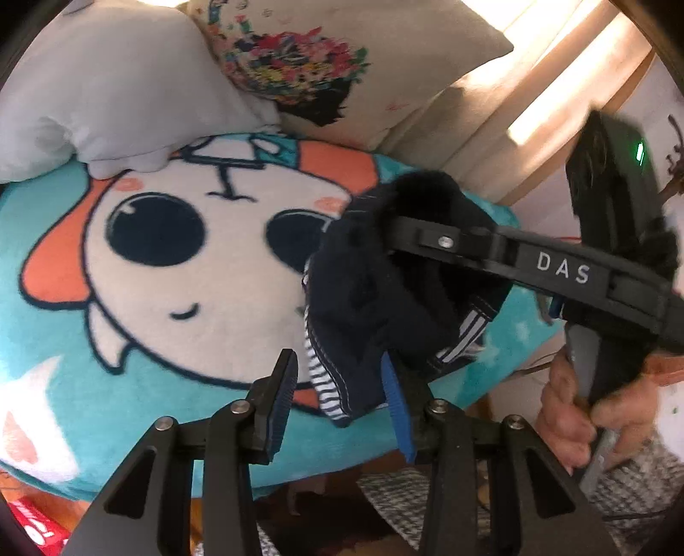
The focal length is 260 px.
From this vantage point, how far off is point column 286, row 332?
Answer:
8.3 inches
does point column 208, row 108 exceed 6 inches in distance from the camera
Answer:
yes
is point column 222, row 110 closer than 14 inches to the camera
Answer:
yes
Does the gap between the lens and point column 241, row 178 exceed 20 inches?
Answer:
no
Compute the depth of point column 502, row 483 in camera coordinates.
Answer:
2.0 inches
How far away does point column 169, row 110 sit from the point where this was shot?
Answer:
7.1 inches
